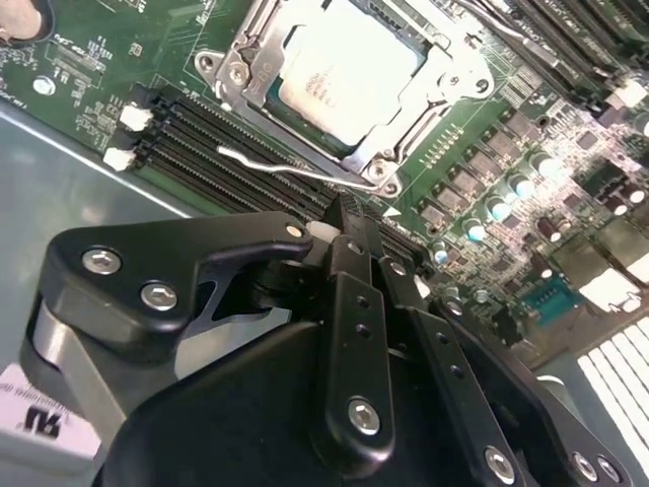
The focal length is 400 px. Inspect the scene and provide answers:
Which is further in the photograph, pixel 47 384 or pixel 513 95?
pixel 513 95

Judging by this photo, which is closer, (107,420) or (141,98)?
(107,420)

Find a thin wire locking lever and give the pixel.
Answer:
[289, 166]

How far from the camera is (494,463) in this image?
6.3 centimetres

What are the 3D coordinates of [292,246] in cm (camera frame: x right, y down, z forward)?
(-0.8, 0.1, 10.5)

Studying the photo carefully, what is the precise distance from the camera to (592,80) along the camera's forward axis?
6.03 inches

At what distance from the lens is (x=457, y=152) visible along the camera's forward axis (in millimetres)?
175

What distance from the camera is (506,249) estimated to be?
0.202m

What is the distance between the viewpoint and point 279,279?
10.7 centimetres

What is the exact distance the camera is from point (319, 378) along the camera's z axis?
0.069 meters

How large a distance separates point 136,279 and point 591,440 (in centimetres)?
9.8

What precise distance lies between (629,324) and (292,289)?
16.4 centimetres

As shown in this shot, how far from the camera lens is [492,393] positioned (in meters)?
0.097

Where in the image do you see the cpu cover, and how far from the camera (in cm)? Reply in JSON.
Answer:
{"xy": [431, 96], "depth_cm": 16.0}

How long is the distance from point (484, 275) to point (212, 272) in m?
0.165

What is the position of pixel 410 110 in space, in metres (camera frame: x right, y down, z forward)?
(0.035, -0.052, 0.159)

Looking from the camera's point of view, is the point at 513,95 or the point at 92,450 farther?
the point at 513,95

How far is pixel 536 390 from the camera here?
9.4 cm

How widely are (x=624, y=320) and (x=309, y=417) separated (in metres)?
0.182
